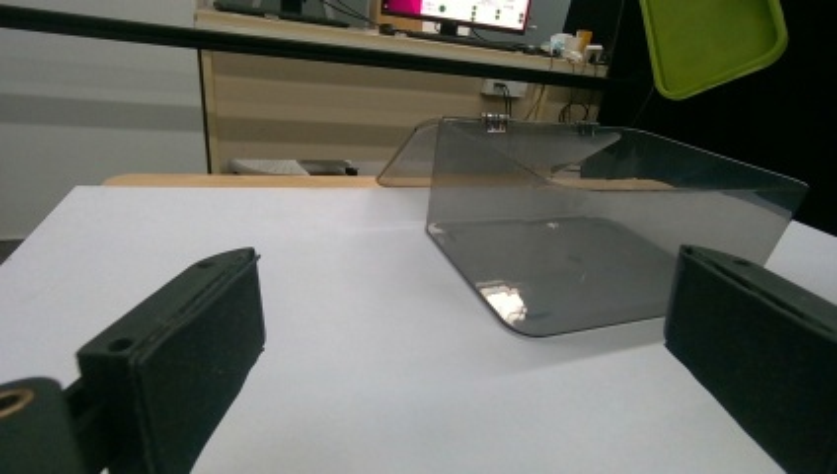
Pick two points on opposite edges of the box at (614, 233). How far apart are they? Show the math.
Physical span ≈ 25.7 cm
Edges: (427, 224), (776, 241)
Apparent span = √((776 - 427)² + (241 - 224)²) = 349 px
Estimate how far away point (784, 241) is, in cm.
47.3
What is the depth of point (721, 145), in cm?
121.6
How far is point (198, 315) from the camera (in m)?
0.068
